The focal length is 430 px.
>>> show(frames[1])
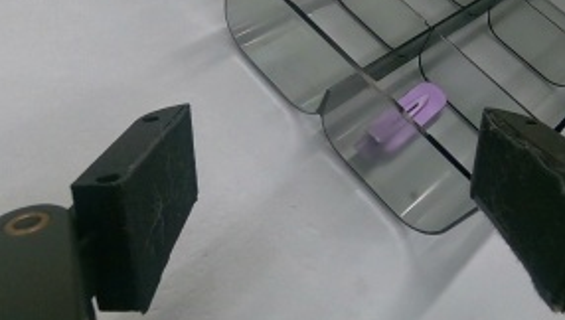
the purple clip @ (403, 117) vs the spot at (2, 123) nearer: The purple clip @ (403, 117).
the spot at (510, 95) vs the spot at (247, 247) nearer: The spot at (247, 247).
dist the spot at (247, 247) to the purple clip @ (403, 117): 6.6 cm.
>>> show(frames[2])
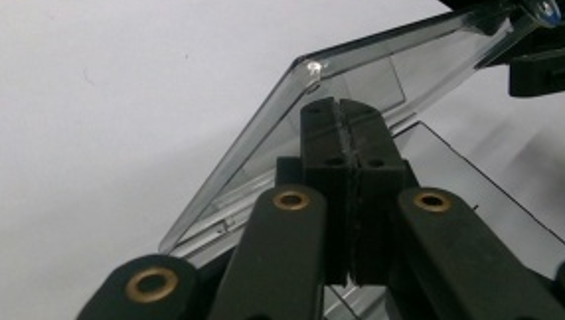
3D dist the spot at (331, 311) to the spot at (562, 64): 18.7 cm.
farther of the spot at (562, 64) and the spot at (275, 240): The spot at (562, 64).
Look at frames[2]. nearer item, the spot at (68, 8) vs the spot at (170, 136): The spot at (170, 136).
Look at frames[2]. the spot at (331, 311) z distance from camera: 21.8 cm.
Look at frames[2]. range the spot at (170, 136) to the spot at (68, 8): 15.3 cm.
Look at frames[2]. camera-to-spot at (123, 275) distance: 6.4 cm.
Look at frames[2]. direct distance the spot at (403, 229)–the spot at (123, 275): 4.5 cm.
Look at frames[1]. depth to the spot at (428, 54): 19.5 cm.
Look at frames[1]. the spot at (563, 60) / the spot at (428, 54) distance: 8.4 cm.
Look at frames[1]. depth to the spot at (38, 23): 17.5 cm.
